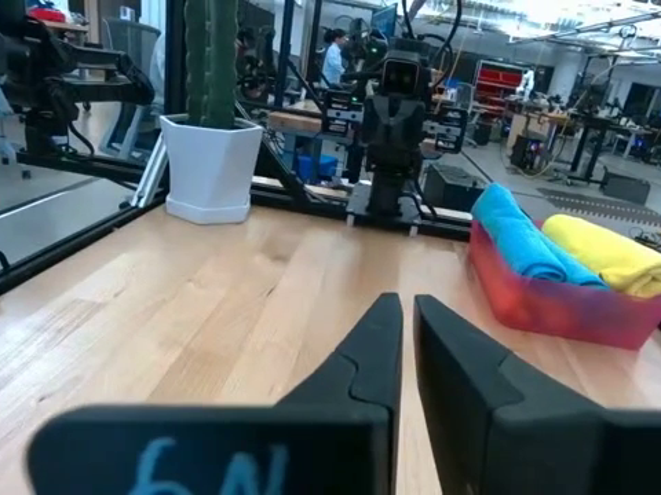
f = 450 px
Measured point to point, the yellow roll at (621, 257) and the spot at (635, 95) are 520 cm apart.
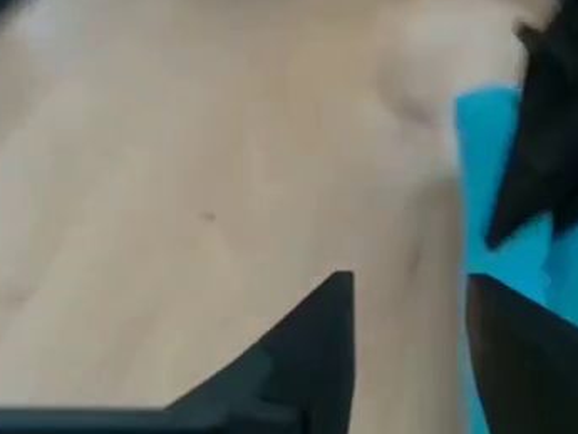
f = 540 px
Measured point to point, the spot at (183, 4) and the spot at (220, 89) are 8 cm apart.
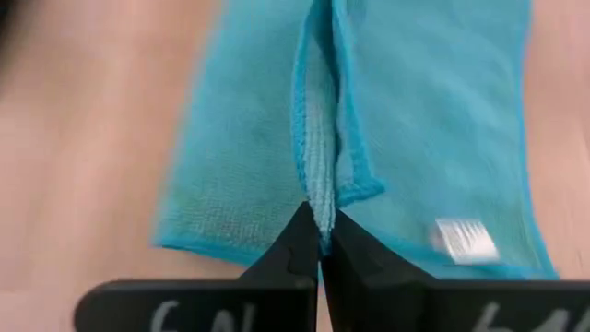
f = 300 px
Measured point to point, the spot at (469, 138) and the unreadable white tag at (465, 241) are 6 cm apart.
